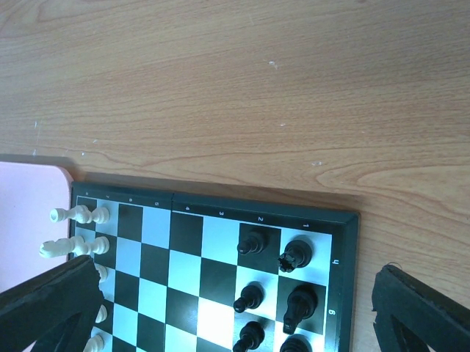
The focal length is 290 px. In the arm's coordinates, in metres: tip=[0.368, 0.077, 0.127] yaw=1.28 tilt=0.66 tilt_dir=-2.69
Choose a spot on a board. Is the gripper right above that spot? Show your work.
Board: pixel (178, 273)
Where the gripper would land: (313, 231)
Gap right in the picture ≈ -0.109 m
Gap up in the picture ≈ -0.043 m
Picture right, in the arm's axes = (cos(yaw), sin(yaw)) = (cos(1.28), sin(1.28)) = (0.287, 0.958)
Picture up, in the arm's axes = (-sin(yaw), cos(yaw)) = (-0.958, 0.287)
Move = gap right × picture right + gap up × picture up = -0.109 × (0.287, 0.958) + (-0.043) × (-0.958, 0.287) = (0.010, -0.117) m
Target = tip + move = (0.368, 0.077) + (0.010, -0.117) = (0.378, -0.040) m
Distance to move = √(0.010² + (-0.117)²) = 0.117 m
Lined up (within 0.02 m)? 0.117 ≥ 0.02, so no
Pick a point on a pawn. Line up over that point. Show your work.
Pawn: pixel (250, 300)
Where the gripper would land: (313, 231)
Gap right in the picture ≈ -0.041 m
Gap up in the picture ≈ -0.049 m
Picture right, in the arm's axes = (cos(yaw), sin(yaw)) = (cos(1.28), sin(1.28)) = (0.287, 0.958)
Picture up, in the arm's axes = (-sin(yaw), cos(yaw)) = (-0.958, 0.287)
Move = gap right × picture right + gap up × picture up = -0.041 × (0.287, 0.958) + (-0.049) × (-0.958, 0.287) = (0.035, -0.053) m
Target = tip + move = (0.368, 0.077) + (0.035, -0.053) = (0.403, 0.024) m
Distance to move = √(0.035² + (-0.053)²) = 0.064 m
Lined up before moving (within 0.02 m)? 0.064 ≥ 0.02, so no
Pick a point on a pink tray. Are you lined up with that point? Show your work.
Pink tray: pixel (33, 190)
Where the gripper would land: (313, 231)
Gap right in the picture ≈ -0.356 m
Gap up in the picture ≈ 0.020 m
Picture right, in the arm's axes = (cos(yaw), sin(yaw)) = (cos(1.28), sin(1.28)) = (0.287, 0.958)
Picture up, in the arm's axes = (-sin(yaw), cos(yaw)) = (-0.958, 0.287)
Move = gap right × picture right + gap up × picture up = -0.356 × (0.287, 0.958) + 0.020 × (-0.958, 0.287) = (-0.121, -0.335) m
Target = tip + move = (0.368, 0.077) + (-0.121, -0.335) = (0.247, -0.258) m
Distance to move = √((-0.121)² + (-0.335)²) = 0.356 m
Lined up (within 0.02 m)? 0.356 ≥ 0.02, so no
